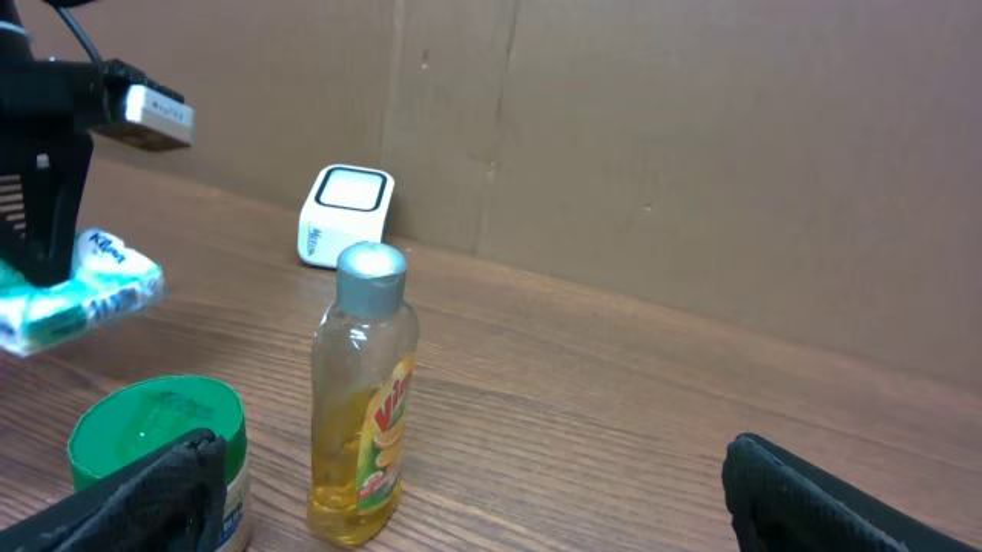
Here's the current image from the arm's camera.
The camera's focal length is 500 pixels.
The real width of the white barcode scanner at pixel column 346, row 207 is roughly 9.0 cm.
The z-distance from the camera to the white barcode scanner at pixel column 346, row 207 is 55.1 cm.
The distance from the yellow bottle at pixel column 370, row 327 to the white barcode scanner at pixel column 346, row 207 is 35.8 cm.
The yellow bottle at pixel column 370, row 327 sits 22.3 cm from the camera.
